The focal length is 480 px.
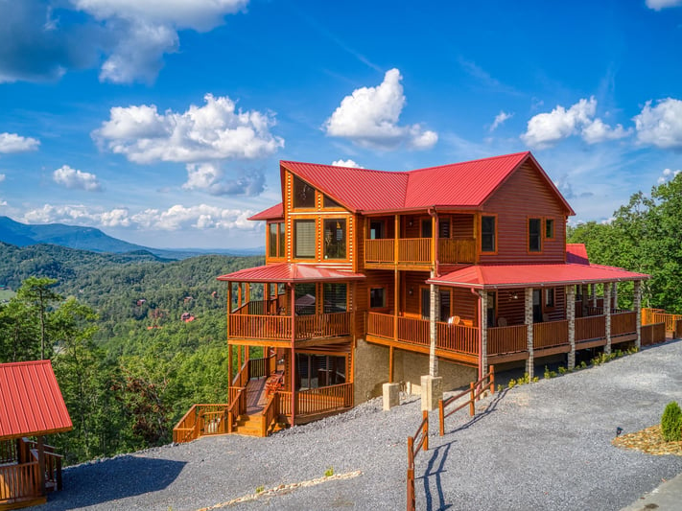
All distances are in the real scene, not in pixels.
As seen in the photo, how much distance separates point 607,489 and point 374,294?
1350 centimetres

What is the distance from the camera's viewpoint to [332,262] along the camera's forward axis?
71.1 feet

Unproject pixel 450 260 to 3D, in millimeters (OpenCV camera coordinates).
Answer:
(4269, 186, 18751)

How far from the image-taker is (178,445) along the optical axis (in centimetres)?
1770

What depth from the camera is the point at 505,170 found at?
2095cm

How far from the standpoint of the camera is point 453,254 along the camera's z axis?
61.8 ft

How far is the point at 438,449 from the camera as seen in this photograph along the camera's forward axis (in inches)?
478

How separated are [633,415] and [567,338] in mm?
5125

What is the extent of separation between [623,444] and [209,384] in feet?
143

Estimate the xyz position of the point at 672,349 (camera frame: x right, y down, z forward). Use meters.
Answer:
(14.85, 4.20, 21.43)

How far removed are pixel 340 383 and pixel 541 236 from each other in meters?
11.4

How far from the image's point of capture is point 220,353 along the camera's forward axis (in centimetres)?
6258

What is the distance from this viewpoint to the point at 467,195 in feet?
67.3

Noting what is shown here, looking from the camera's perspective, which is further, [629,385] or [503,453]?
[629,385]

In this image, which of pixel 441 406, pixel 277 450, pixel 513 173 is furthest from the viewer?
pixel 513 173

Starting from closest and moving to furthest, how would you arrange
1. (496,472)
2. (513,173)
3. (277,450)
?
(496,472)
(277,450)
(513,173)

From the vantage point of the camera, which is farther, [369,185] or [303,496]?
[369,185]

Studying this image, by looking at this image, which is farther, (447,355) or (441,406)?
(447,355)

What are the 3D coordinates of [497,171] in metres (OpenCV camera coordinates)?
(6.94, -3.75, 21.33)

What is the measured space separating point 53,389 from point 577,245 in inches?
1060

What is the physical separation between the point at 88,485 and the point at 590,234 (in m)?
60.9

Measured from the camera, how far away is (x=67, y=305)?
35488mm

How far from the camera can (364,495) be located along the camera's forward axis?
10114mm
